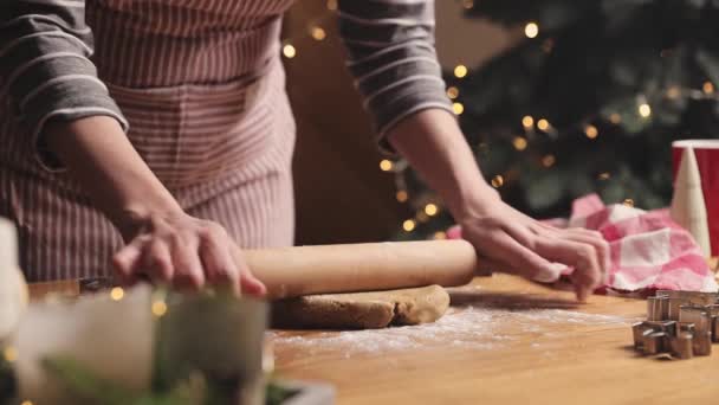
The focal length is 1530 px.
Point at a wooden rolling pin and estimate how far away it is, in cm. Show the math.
Pixel: (363, 267)
Endpoints: (254, 271), (474, 262)
Span in the image = √((474 - 254)² + (271 - 262)²) = 220 px
Actual span ≈ 22.0 cm
Distance = focal length · actual span / span in the image = 1530 · 22.0 / 220 = 153.0 cm
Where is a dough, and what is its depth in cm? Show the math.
Pixel: (362, 309)
Endpoints: (272, 314), (447, 304)
Span in the image = √((447 - 272)² + (314 - 304)²) = 175 px
Actual span ≈ 17.0 cm
Distance = focal length · actual span / span in the image = 1530 · 17.0 / 175 = 148.6 cm
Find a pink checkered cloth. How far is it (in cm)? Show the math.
Pixel: (642, 246)
Endpoints: (451, 230), (718, 287)
Span in the image = √((718 - 451)² + (287 - 230)²) = 273 px
Actual span ≈ 30.9 cm
Distance = focal length · actual span / span in the image = 1530 · 30.9 / 273 = 173.2 cm
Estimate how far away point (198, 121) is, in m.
1.885
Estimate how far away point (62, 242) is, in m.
1.853
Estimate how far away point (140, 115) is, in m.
1.843
